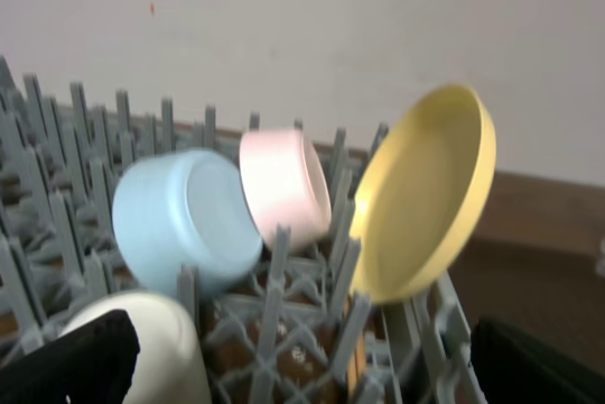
The real-world width of the light blue bowl is close to 9.2 centimeters.
The image puts the light blue bowl at a depth of 22.6 centimeters.
